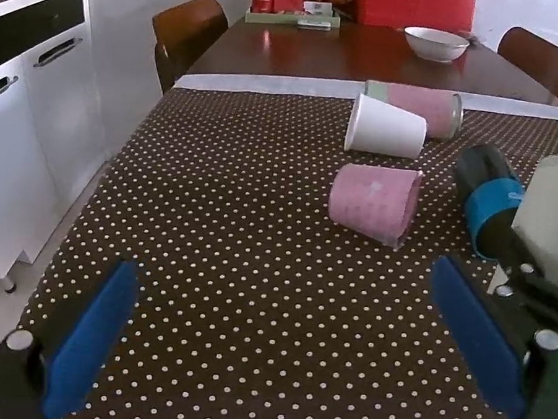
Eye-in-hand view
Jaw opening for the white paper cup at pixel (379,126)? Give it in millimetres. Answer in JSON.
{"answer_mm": 59}
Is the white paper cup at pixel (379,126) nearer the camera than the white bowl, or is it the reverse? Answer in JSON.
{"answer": "white paper cup"}
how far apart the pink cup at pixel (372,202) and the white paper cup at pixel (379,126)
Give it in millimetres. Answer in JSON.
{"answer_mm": 149}
